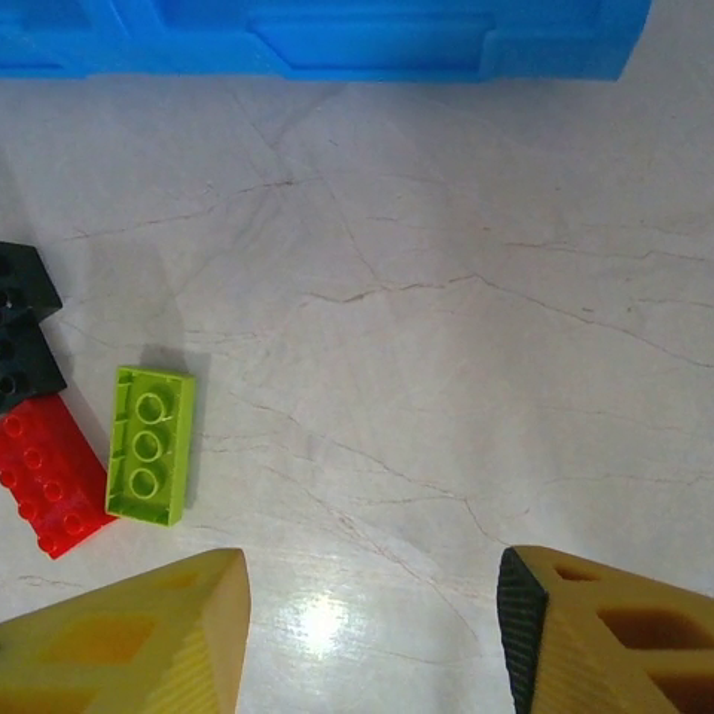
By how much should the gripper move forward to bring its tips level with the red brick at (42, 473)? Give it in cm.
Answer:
13.0 cm
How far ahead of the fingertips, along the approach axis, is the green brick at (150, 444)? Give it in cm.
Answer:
13.8 cm
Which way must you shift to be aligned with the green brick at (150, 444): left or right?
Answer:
left
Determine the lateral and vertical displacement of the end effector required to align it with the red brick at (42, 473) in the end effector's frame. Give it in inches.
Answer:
left 5.5 in / down 3.1 in
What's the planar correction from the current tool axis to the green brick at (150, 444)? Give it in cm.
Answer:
left 9.3 cm / down 6.9 cm
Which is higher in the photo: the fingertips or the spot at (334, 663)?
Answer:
the fingertips
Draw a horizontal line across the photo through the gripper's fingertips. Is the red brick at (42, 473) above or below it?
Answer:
above
